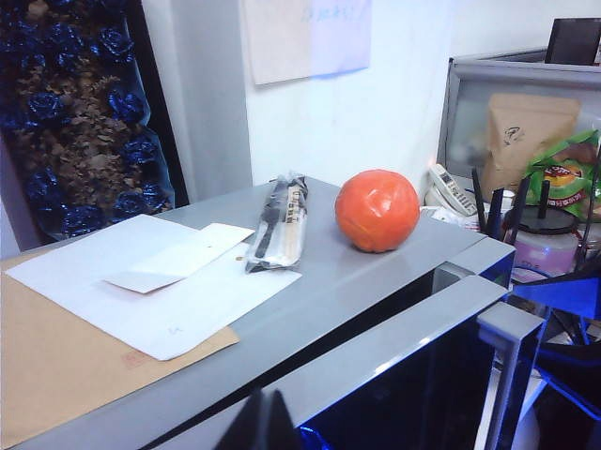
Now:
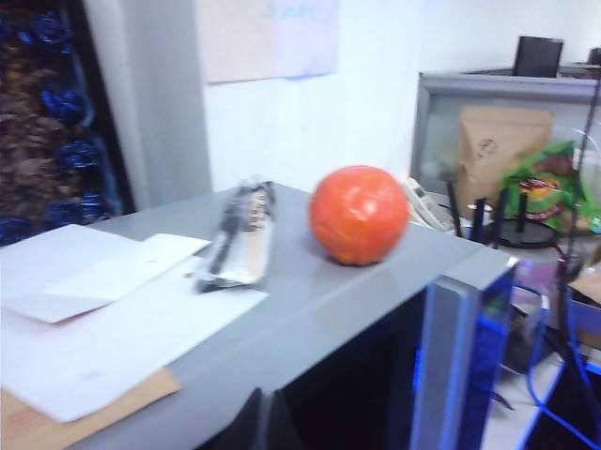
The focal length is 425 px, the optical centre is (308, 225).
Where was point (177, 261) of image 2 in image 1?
[230, 246]
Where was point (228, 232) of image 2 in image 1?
[269, 223]
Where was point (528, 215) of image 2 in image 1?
[550, 201]
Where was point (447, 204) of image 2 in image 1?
[473, 190]
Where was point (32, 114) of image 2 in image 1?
[101, 117]
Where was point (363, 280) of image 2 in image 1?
[379, 265]
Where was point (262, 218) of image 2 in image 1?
[297, 211]
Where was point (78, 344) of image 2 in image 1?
[163, 308]
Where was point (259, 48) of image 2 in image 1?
[294, 50]
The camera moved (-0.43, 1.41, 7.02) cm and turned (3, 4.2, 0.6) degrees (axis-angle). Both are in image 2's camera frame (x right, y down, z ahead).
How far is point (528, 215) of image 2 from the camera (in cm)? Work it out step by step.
Same point in image 1: (550, 201)
Lens distortion: small
Without the rotation = (550, 201) rotated by (-3, -4.2, -0.6) degrees = (510, 221)
Parallax in x = 510 - 528 = -18 px
Pixels from centre = 510 - 308 = 202 px
Depth = (focal length * move right - pixels from centre * move ahead) / parallax = (425 * (-0.43) - 202 * 7.02) / (-18) = (-182.75 - 1418.04) / (-18) = -1600.79 / (-18) = 88.9 cm
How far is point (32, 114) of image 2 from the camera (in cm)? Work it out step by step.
Same point in image 1: (101, 117)
Lens distortion: small
Without the rotation = (101, 117) rotated by (-3, -4.2, -0.6) degrees = (63, 139)
Parallax in x = 63 - 32 = 31 px
Pixels from centre = 63 - 308 = -245 px
Depth = (focal length * move right - pixels from centre * move ahead) / parallax = (425 * (-0.43) - (-245) * 7.02) / 31 = (-182.75 - (-1719.9)) / 31 = 1537.15 / 31 = 49.6 cm
